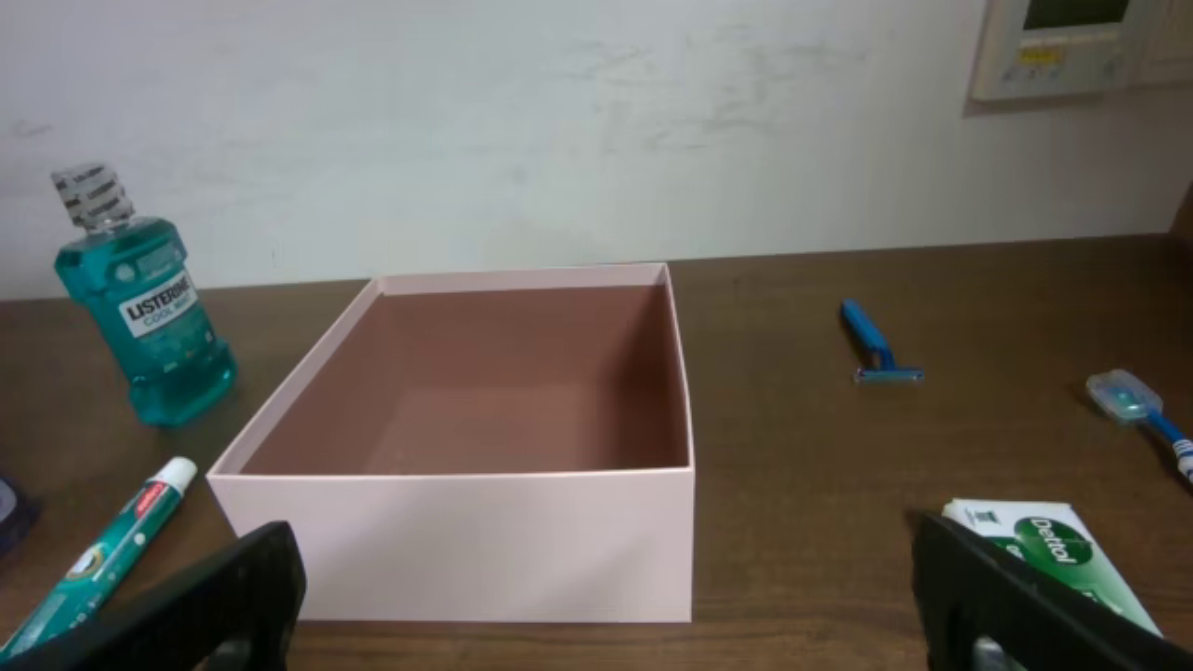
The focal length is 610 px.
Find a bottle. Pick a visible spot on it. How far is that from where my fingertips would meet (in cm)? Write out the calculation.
Where the fingertips would meet: at (589, 555), depth ≈ 9.5 cm
Bottle: at (122, 271), depth ≈ 38.2 cm
Ahead = object depth − fingertip depth = 38.2 − 9.5 = 28.7 cm
Right of the fingertips ≈ -29.9 cm
Down from the fingertips ≈ -7.5 cm
Distance = √(ahead² + right² + down²) = √(28.7² + (-29.9)² + (-7.5)²) = 42.1 cm
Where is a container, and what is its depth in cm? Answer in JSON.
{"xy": [466, 453], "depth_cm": 38.1}
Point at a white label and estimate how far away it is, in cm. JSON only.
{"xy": [159, 306], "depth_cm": 40.1}
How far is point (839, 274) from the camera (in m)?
0.570
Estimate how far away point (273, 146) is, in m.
0.576
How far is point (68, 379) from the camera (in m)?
0.499
